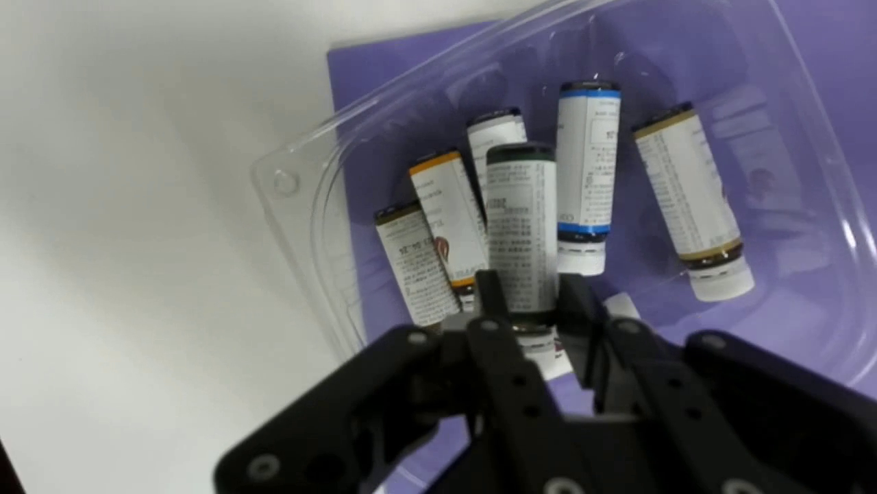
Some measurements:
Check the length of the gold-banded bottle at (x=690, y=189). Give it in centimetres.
It comes to about 8 centimetres.
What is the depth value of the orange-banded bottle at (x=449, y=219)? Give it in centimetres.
Somewhere near 21 centimetres.
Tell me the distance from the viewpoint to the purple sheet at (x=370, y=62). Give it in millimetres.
238 millimetres from the camera.
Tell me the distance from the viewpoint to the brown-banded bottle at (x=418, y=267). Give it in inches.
Roughly 9 inches.
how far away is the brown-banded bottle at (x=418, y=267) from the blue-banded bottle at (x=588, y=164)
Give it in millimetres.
The distance is about 84 millimetres.
